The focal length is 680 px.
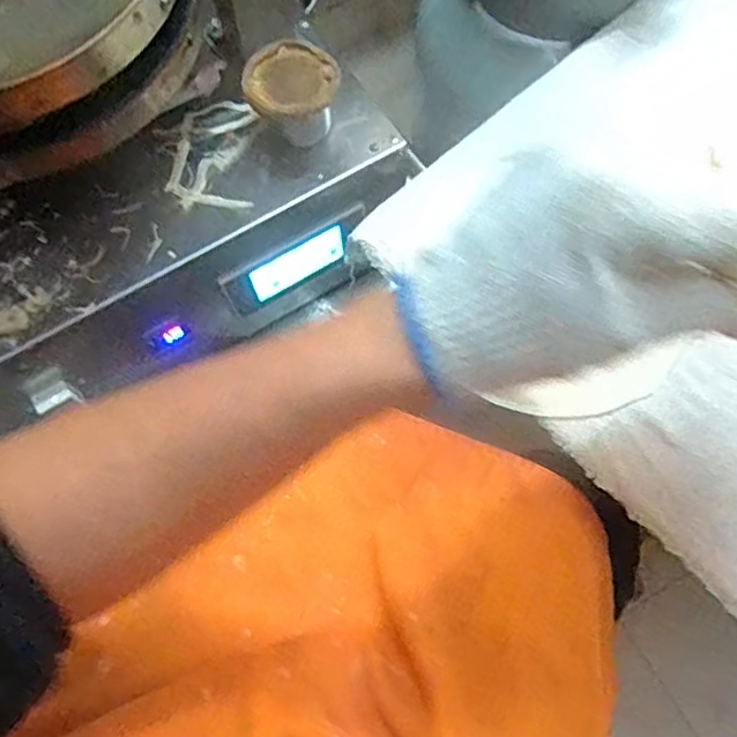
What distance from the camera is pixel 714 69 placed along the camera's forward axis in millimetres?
689

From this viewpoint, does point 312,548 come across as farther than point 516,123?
No

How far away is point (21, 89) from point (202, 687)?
0.396 m

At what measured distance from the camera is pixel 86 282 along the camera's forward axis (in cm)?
63.6

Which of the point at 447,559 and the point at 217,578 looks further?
the point at 447,559

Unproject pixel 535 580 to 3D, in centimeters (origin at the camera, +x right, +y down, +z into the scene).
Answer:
(13.1, 16.7, 53.4)

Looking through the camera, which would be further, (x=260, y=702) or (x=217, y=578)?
(x=217, y=578)

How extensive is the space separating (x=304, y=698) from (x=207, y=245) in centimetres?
41.0

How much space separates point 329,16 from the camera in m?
1.328

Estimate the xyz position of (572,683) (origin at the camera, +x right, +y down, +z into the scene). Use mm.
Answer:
(147, 226, 488)

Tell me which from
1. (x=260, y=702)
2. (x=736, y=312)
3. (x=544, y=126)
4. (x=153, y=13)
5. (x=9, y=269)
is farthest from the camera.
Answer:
(x=544, y=126)

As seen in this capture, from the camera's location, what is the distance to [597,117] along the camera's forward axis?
0.699 meters

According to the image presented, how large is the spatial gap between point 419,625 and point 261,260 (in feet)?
1.269

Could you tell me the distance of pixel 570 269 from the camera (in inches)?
9.12

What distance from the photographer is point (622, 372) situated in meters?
0.590

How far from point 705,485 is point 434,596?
23.8cm

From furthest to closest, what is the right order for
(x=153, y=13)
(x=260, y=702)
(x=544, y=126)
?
(x=544, y=126) > (x=153, y=13) > (x=260, y=702)

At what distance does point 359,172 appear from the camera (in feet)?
2.229

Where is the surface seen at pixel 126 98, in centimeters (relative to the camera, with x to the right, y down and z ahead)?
(-18.4, -20.5, 51.7)

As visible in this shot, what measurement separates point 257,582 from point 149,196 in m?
0.384

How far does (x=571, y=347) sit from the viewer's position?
24.5cm

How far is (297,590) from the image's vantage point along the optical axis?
52.1 cm

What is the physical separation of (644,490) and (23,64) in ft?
1.813
